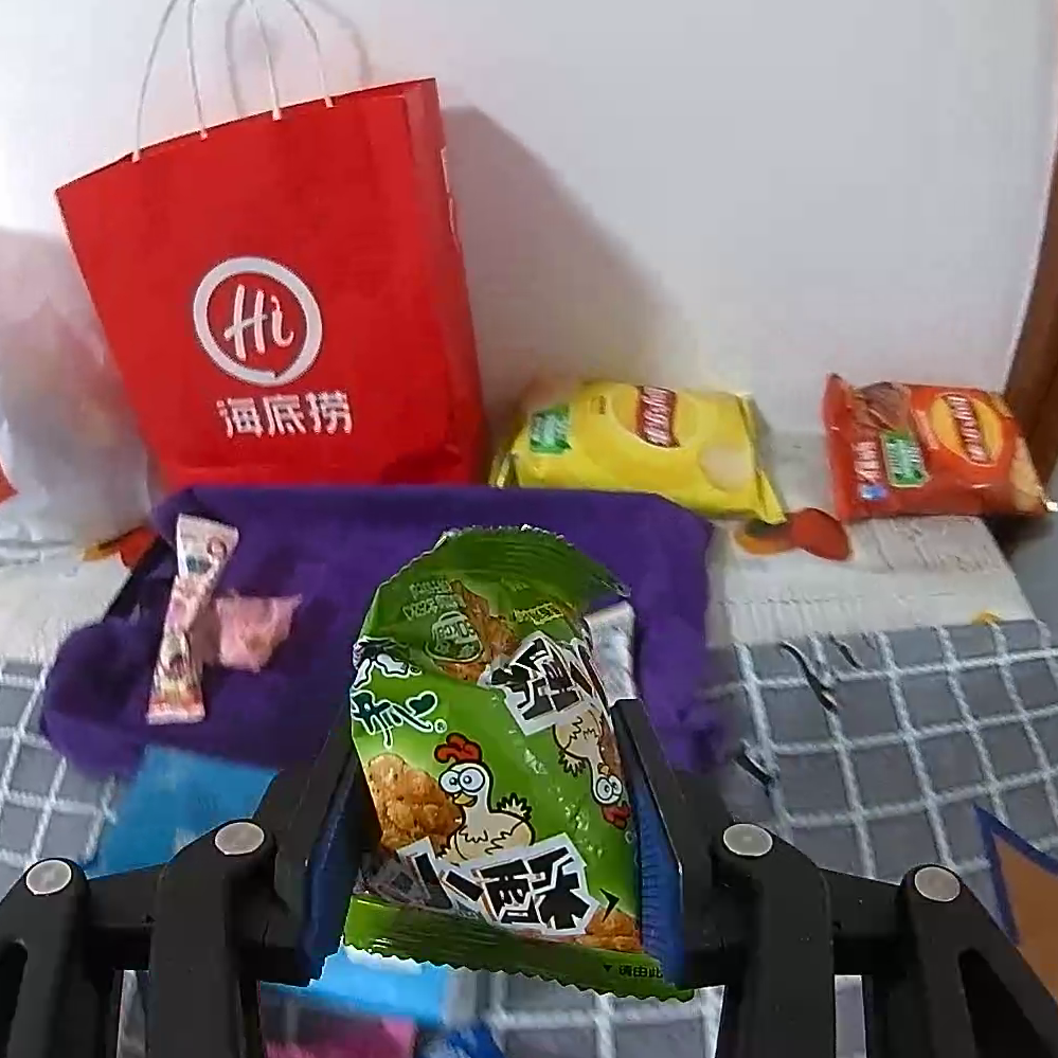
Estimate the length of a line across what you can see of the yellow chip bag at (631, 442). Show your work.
True size ≈ 17.2 cm
Opposite edges: (515, 420), (766, 468)
Apparent size = √((766 - 515)² + (468 - 420)²) = 256 px
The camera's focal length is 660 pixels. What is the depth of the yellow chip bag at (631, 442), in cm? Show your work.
Depth = focal length × true size / apparent size = 660 × 17.2 / 256 = 44.3 cm
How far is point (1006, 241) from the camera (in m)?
0.343
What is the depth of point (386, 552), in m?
0.407
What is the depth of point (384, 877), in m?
0.086
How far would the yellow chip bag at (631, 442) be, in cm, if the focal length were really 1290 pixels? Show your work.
Depth = focal length × true size / apparent size = 1290 × 17.2 / 256 = 86.7 cm
